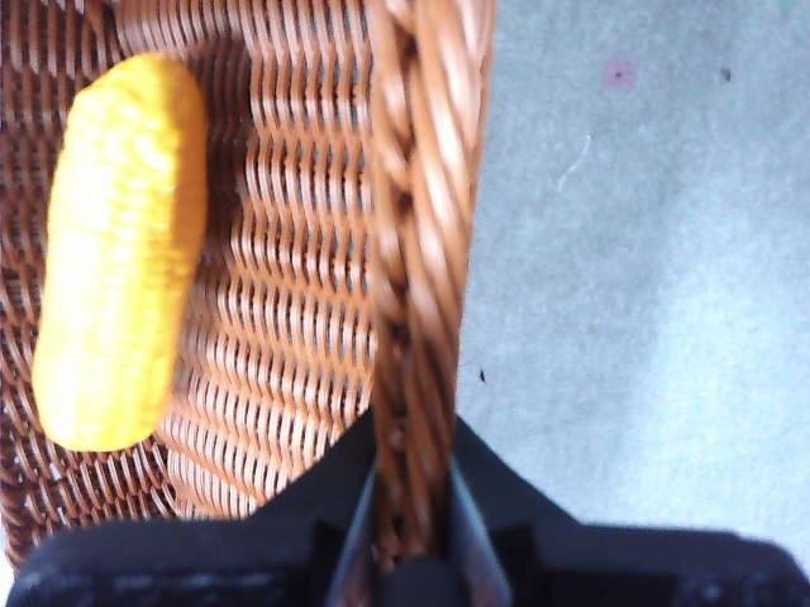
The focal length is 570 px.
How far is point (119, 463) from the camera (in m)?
0.227
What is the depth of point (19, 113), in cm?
20.0
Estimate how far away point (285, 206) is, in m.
0.170
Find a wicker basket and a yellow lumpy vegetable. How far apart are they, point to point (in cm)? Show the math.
Wicker basket: pixel (342, 221), depth ≈ 15.9 cm
Yellow lumpy vegetable: pixel (128, 195), depth ≈ 16.6 cm
Difference across the image ≈ 6.3 cm
Depth difference = 16.6 - 15.9 = 0.7 cm
Straight-line distance = sqrt(difference across the image^2 + depth difference^2) = sqrt(6.3^2 + 0.7^2) = 6.3 cm
